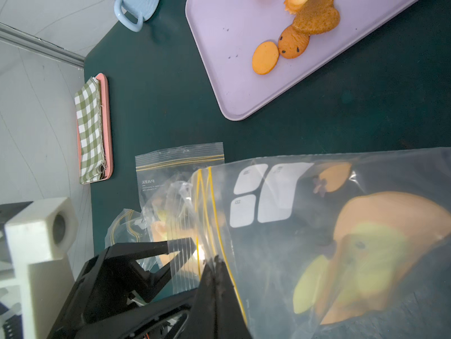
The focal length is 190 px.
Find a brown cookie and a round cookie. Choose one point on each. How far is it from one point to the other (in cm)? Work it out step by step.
Brown cookie: at (294, 41), depth ~ 26.2 cm
Round cookie: at (265, 54), depth ~ 28.7 cm
Offset in the image plane ~ 3.2 cm
Depth offset = 28.7 - 26.2 = 2.5 cm
Straight-line distance = sqrt(offset in the image plane**2 + depth offset**2) = sqrt(3.2**2 + 2.5**2) = 4.1 cm
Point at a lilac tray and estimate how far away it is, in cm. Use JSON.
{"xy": [230, 25], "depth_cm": 32.8}
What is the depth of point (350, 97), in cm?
22.9
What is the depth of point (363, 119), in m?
0.221
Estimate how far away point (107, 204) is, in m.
0.589
